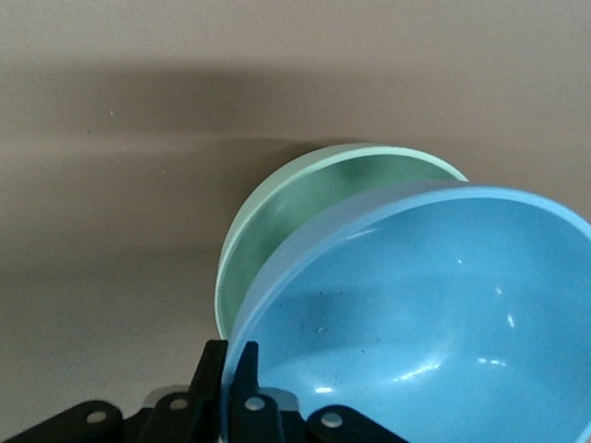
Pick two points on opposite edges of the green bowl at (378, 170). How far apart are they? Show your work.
Actual size: about 10.5 cm
Edge pixels: (217, 276), (411, 148)
Size in the image = sqrt((411 - 217)^2 + (276 - 148)^2) = 232 px
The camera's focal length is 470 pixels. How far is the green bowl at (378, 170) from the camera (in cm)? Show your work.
Distance from the camera = focal length * actual size / size in the image = 470 * 10.5 / 232 = 21.3 cm
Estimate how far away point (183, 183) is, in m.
0.23
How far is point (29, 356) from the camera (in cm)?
25.1
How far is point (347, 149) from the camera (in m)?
0.22
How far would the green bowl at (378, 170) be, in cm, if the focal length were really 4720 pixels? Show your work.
Distance from the camera = focal length * actual size / size in the image = 4720 * 10.5 / 232 = 213.6 cm
